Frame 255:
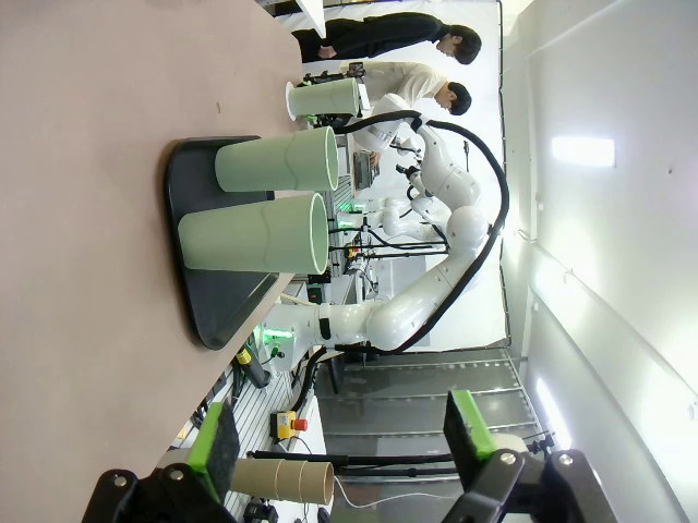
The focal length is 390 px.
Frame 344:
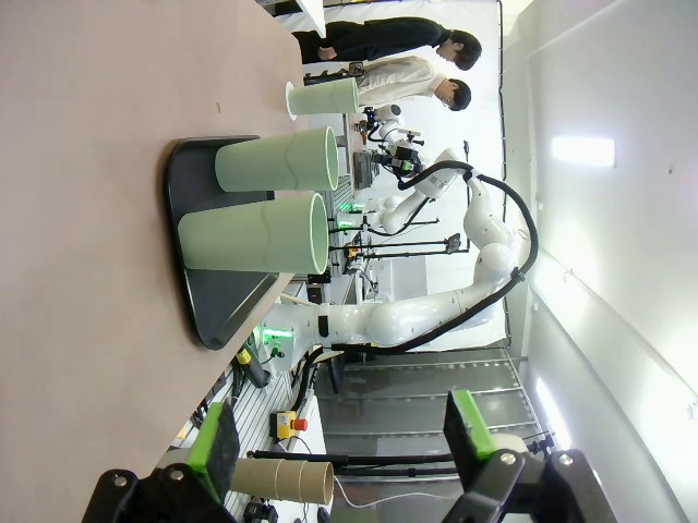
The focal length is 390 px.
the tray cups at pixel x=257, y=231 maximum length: 17 cm.
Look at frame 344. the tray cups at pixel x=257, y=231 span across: 7 cm.
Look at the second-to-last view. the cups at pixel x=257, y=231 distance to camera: 38 cm.
